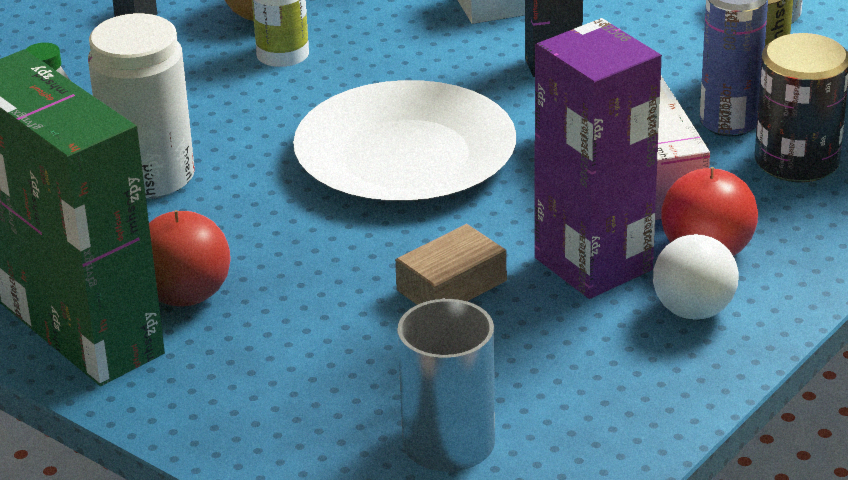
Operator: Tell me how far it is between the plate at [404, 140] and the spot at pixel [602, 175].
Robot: 30 cm
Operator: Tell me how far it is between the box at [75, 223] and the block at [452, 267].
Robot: 31 cm
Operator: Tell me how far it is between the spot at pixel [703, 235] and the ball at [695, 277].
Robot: 4 cm
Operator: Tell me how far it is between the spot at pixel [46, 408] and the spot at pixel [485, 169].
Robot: 45 cm
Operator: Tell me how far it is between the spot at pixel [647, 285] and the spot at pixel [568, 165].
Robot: 13 cm
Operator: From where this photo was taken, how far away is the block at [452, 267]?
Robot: 172 cm
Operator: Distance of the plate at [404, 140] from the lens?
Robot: 193 cm
